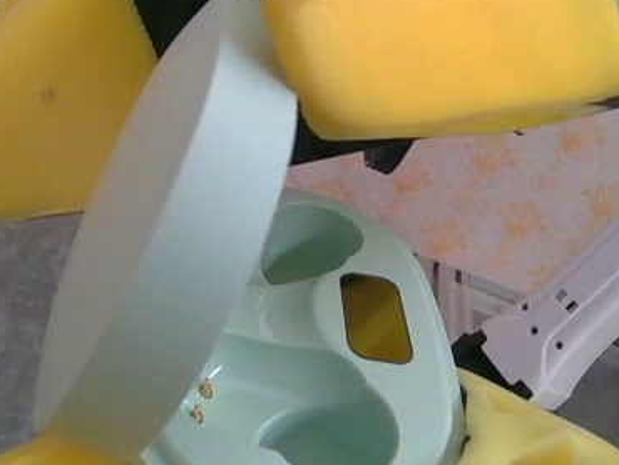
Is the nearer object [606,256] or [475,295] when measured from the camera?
[606,256]

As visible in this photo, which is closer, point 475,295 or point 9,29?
point 9,29

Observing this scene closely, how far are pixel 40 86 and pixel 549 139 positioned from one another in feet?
2.263

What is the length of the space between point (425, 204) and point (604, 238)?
1.130ft

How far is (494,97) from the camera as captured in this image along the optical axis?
0.064 meters

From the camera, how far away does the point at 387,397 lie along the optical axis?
0.247ft

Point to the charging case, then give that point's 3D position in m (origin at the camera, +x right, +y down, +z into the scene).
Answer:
[320,444], at (0.001, 0.024, 0.078)

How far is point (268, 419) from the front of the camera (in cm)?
7.6

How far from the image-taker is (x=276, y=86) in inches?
2.40

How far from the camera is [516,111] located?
0.067 metres

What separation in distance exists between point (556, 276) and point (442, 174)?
12.36 inches

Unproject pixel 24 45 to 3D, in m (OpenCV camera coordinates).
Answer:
(-0.046, -0.030, 0.102)

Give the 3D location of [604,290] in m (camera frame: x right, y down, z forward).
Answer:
(0.190, 0.036, 0.438)

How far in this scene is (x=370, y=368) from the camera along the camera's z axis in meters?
0.077

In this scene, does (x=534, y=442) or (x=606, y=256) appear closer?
(x=534, y=442)

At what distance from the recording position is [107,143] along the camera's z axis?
115 mm

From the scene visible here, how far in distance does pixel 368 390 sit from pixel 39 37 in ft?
0.252

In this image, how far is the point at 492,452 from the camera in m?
0.072
